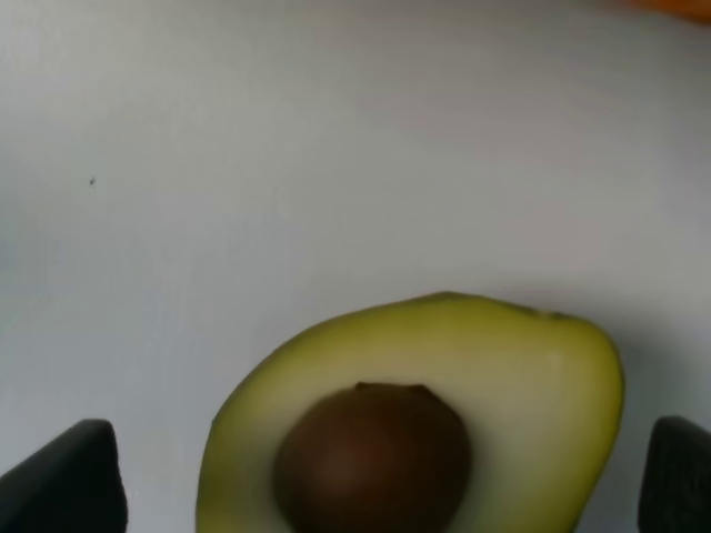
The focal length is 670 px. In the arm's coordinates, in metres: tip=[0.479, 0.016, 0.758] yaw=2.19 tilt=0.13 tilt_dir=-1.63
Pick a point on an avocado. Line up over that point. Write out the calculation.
Avocado: at (444, 379)
Where the gripper would land: (379, 439)
Offset right in the picture ≈ 0.012 m
Offset up in the picture ≈ 0.005 m
Picture right, in the arm's axes = (cos(yaw), sin(yaw)) = (cos(2.19), sin(2.19)) = (-0.580, 0.814)
Picture up, in the arm's axes = (-sin(yaw), cos(yaw)) = (-0.814, -0.580)
Move = offset right * picture right + offset up * picture up = 0.012 * (-0.580, 0.814) + 0.005 * (-0.814, -0.580) = (-0.011, 0.007) m
Goal = tip + move = (0.479, 0.016) + (-0.011, 0.007) = (0.468, 0.023) m
Distance to move = sqrt((-0.011)^2 + 0.007^2) = 0.013 m
Lined up before the move (within 0.02 m)? 0.013 < 0.02, so yes
